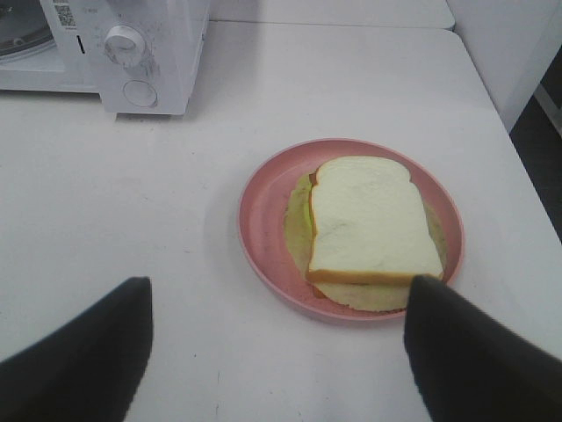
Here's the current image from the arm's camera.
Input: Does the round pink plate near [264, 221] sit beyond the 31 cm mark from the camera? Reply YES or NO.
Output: YES
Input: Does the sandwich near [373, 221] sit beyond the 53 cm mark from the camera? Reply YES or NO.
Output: NO
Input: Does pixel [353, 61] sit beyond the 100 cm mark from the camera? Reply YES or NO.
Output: NO
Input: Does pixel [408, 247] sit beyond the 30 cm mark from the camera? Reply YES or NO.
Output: YES
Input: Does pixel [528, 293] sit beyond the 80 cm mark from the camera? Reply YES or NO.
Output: NO
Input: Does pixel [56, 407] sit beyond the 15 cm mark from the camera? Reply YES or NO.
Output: NO
